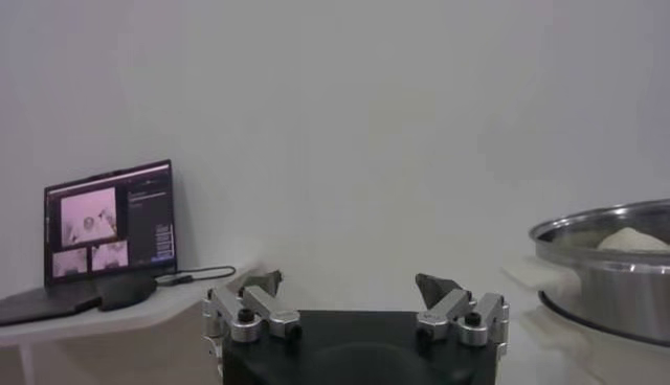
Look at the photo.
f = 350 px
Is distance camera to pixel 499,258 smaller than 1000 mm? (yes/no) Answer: yes
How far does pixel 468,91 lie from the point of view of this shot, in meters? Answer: 0.686 m
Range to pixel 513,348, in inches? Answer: 22.6 in
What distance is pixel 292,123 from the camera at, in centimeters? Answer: 76.1 cm
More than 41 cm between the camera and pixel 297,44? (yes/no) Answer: yes
